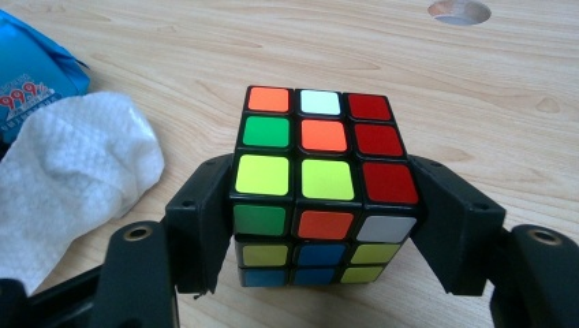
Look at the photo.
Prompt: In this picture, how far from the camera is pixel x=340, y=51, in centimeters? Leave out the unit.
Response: 23.4

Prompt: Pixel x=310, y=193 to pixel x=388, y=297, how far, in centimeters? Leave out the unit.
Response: 7.5

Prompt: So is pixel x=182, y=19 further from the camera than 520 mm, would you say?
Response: nope

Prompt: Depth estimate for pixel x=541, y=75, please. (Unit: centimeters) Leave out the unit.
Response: 19.7

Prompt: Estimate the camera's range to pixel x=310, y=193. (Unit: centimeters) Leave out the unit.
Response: 7.8

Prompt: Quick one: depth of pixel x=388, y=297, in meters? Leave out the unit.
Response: 0.123

